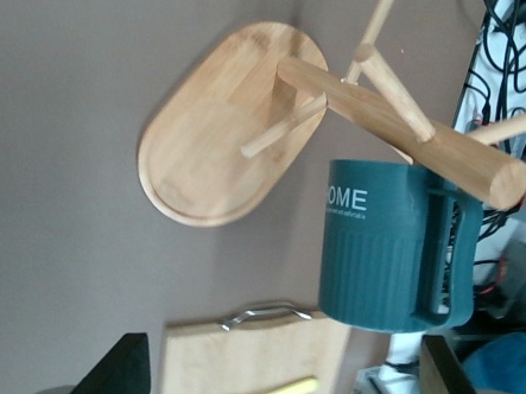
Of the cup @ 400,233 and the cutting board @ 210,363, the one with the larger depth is the cutting board.
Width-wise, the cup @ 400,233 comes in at 8.8 cm.
